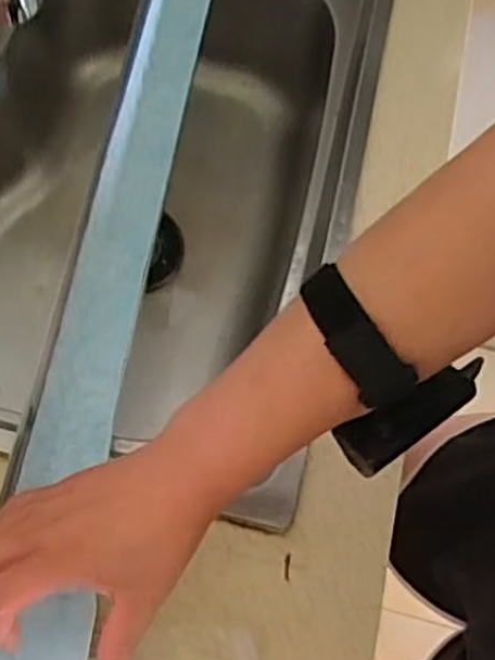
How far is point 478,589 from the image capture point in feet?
1.46

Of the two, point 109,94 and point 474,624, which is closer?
point 474,624

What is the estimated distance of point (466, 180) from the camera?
32.0 centimetres

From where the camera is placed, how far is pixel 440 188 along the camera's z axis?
0.33 meters

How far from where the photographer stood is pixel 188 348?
0.74 meters

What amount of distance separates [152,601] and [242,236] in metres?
0.53

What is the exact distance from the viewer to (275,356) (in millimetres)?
347

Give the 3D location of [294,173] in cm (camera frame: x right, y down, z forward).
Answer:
(4.6, -16.8, 83.3)

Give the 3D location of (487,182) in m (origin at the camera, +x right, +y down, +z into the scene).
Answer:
(0.093, -0.057, 0.314)

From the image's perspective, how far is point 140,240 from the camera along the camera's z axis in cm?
55.4

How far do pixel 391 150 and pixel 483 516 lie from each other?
0.32 meters

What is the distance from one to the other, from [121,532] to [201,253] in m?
0.50

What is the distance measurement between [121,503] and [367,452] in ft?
0.41

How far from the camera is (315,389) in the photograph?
34.0 centimetres

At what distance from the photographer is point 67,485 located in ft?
1.22

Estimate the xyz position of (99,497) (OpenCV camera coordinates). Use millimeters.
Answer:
(-73, 82, 352)

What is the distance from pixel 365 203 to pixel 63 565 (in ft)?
1.26

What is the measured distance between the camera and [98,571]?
34.3 cm

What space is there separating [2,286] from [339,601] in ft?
1.53
